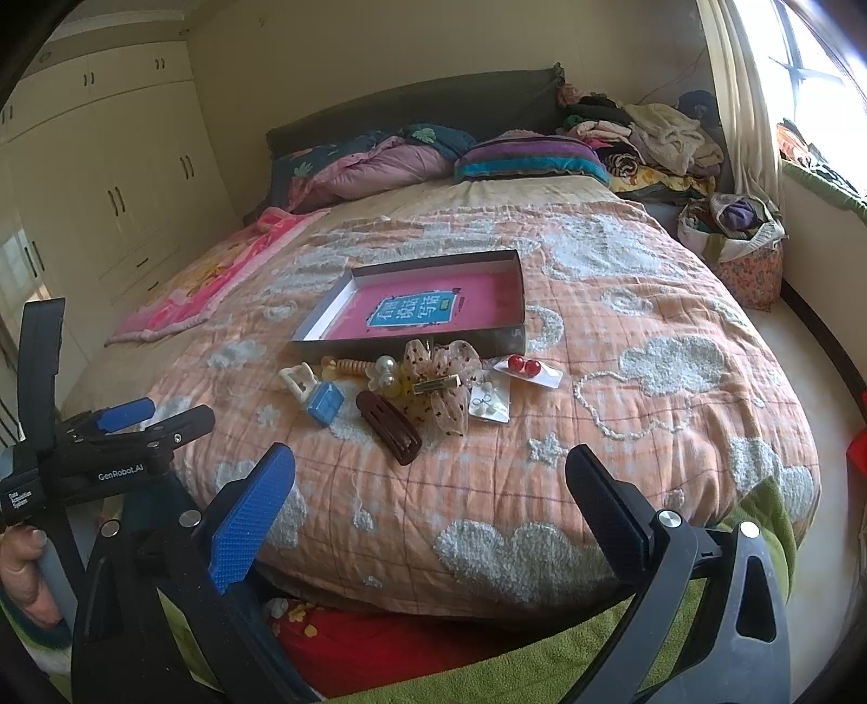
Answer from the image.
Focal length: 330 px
Input: How much is the width of the brown clip at (388, 425)? (in metres) Tell me briefly.
Output: The span of the brown clip at (388, 425) from edge to edge is 0.035 m.
Input: What distance separates the blue clip at (324, 404) from the brown clip at (388, 425)? (in metres) Tell me briefly.
Output: The distance from the blue clip at (324, 404) to the brown clip at (388, 425) is 0.077 m.
Input: Depth of the dotted bow clip at (442, 379) from the viewer? (in metres) Tell me briefly.
Output: The dotted bow clip at (442, 379) appears at a camera distance of 0.305 m.
Input: distance from camera to the card at (523, 369)? (in metres) Tell me briefly.
Output: The distance from the camera to the card at (523, 369) is 0.329 m.
